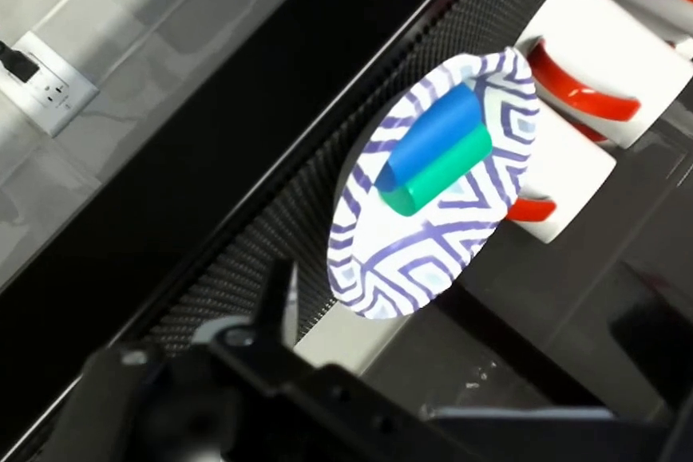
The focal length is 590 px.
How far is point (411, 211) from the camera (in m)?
0.296
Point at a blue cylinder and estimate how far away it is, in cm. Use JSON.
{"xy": [429, 139], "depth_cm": 27.0}
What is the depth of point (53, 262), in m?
0.220
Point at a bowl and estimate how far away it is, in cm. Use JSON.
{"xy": [441, 245], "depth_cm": 34.3}
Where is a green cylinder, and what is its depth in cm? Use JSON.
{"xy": [441, 169], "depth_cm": 29.0}
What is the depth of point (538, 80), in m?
0.396
